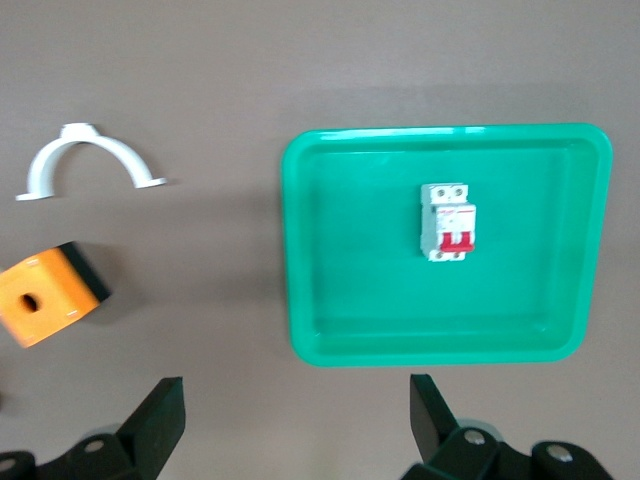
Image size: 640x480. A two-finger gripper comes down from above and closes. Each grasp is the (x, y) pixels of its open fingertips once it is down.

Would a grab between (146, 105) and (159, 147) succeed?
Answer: No

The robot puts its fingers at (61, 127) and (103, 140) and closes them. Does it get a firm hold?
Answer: No

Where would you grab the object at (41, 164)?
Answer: [[75, 113], [85, 154]]

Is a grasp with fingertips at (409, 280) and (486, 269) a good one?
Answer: No

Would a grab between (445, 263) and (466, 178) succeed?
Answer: Yes

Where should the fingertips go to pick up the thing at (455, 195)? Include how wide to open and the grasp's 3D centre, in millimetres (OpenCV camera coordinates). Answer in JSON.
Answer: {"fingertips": [[409, 224], [484, 225]], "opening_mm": 77, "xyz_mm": [126, -17, 393]}

